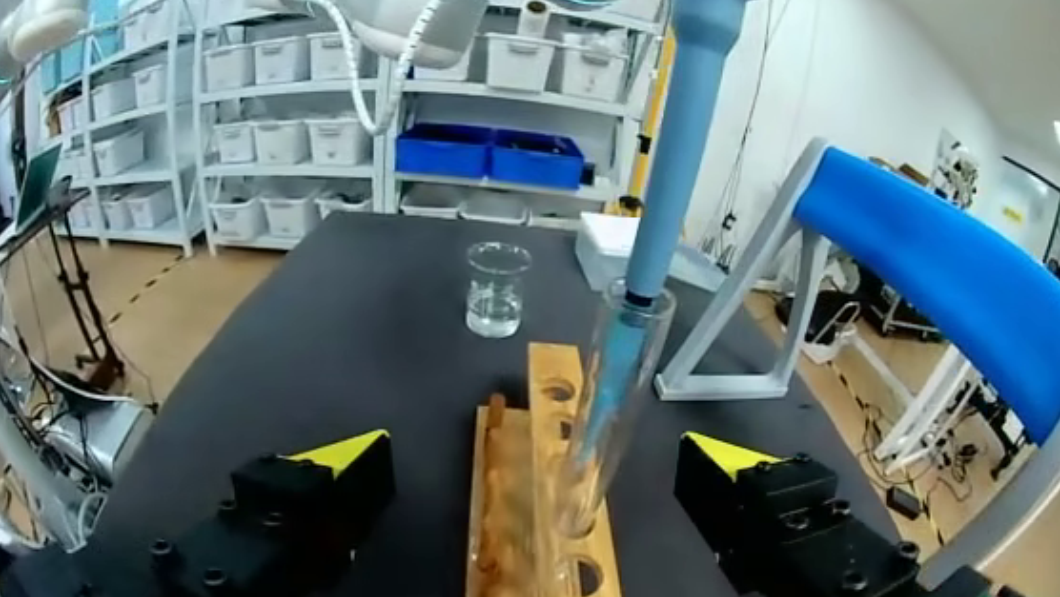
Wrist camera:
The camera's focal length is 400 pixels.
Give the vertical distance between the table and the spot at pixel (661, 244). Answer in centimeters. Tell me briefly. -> It's 22.5cm up.
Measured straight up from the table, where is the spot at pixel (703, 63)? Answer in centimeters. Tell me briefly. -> Its height is 26.9cm.
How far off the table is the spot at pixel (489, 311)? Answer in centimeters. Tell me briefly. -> It's 3.1cm up.
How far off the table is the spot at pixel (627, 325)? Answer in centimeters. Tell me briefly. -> Its height is 20.1cm.
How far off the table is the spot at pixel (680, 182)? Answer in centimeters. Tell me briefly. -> Its height is 24.1cm.
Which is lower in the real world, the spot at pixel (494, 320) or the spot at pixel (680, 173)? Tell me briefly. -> The spot at pixel (494, 320) is lower.
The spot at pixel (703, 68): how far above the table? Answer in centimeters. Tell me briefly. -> Its height is 26.8cm.
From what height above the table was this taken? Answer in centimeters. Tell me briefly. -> It's 25.8cm up.
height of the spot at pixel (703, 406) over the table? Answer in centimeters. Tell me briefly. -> It's 0.0cm up.
